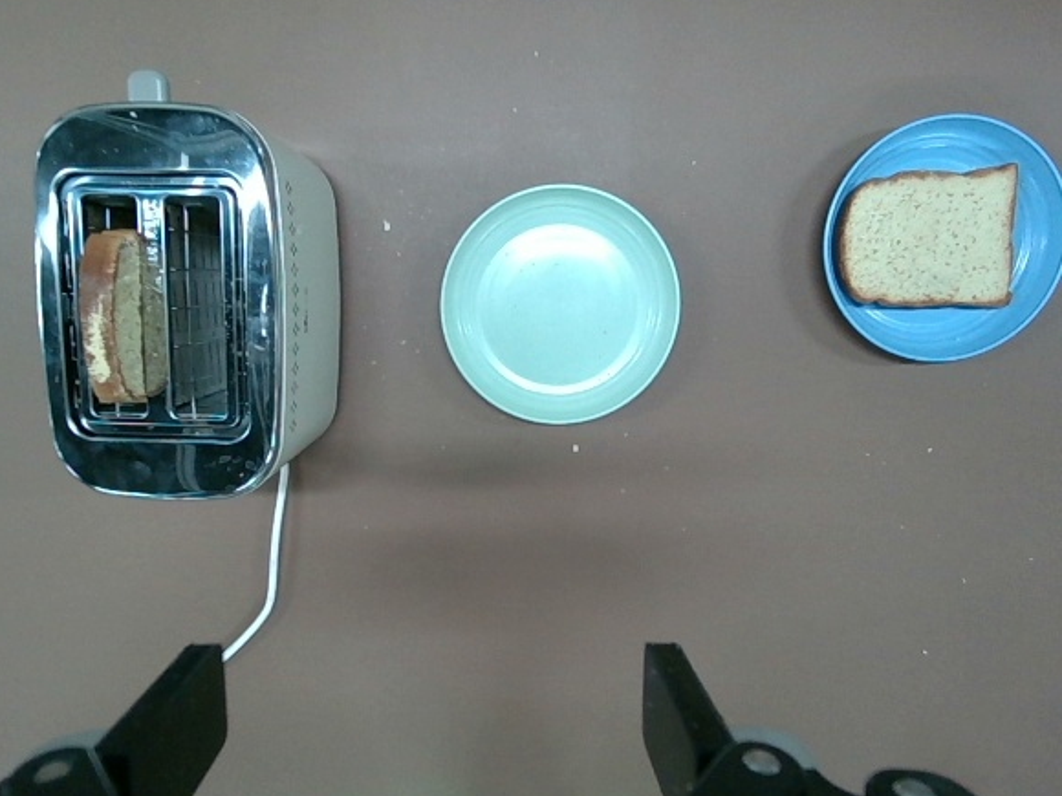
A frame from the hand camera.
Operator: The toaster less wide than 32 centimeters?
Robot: Yes.
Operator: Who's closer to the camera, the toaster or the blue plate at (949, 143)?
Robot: The toaster.
